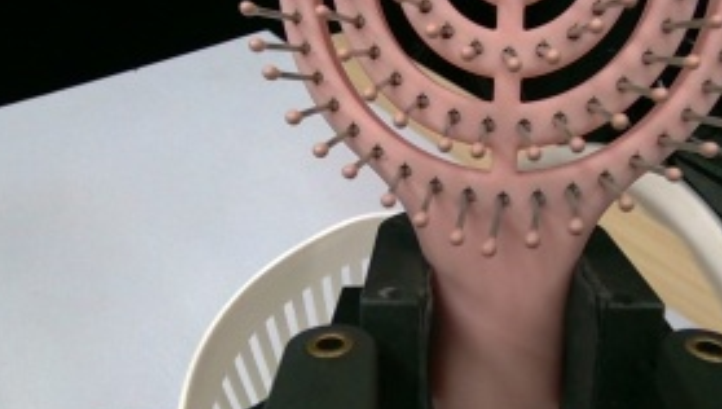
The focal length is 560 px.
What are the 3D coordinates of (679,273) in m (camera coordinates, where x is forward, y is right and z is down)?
(0.327, 0.198, 0.043)

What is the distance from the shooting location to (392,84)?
0.259 feet

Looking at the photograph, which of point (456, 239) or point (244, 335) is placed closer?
point (456, 239)

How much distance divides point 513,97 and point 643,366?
0.04 metres

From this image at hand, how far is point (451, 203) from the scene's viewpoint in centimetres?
7.9

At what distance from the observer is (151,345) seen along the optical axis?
0.939 feet

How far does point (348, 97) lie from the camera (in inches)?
3.15

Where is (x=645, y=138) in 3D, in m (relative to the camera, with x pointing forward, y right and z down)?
(0.072, 0.039, -0.009)

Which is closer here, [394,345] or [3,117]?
[394,345]

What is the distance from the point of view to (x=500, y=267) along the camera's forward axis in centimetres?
7.9

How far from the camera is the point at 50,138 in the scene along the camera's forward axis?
424 millimetres

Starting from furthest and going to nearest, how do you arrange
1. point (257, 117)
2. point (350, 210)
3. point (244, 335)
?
point (257, 117), point (350, 210), point (244, 335)

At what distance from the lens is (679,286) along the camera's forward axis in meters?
0.32

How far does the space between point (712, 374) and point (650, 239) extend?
1.079 feet

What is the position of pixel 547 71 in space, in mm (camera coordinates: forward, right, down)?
(75, 26, -18)

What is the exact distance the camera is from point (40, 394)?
269mm

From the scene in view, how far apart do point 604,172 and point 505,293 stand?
0.02 metres

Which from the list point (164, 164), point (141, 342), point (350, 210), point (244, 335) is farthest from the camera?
point (164, 164)

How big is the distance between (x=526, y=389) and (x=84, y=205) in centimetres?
34.6

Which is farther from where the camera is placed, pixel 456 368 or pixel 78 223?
pixel 78 223

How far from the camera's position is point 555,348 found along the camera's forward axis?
82 mm

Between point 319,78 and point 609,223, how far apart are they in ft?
1.08
